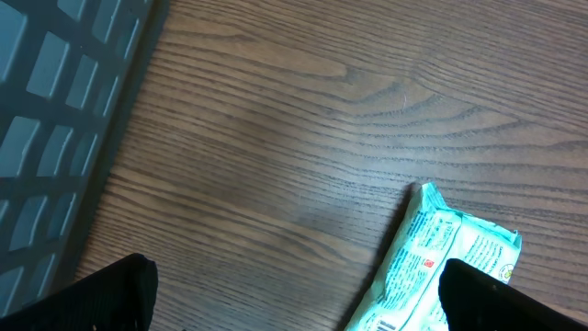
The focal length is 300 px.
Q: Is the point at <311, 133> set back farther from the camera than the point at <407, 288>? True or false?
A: true
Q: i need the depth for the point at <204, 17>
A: 225 millimetres
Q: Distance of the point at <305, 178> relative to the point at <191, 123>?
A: 93 millimetres
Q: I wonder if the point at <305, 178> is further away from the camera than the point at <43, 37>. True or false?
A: true
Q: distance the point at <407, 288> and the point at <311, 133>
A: 121 millimetres
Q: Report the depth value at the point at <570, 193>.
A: 212 millimetres
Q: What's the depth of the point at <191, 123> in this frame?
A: 219 millimetres
